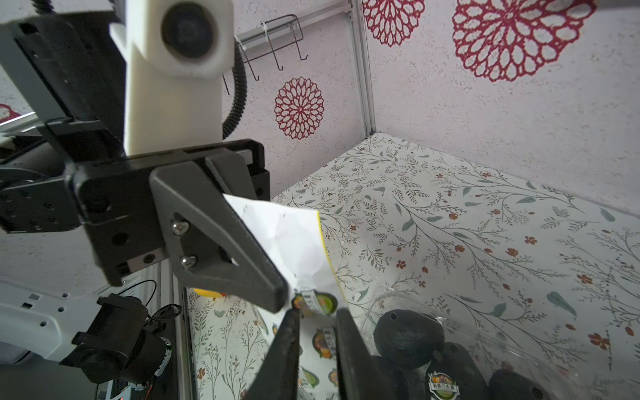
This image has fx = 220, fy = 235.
the sticker sheet at (294, 239) left/right from fingers (centimetres): 0.9 to the left
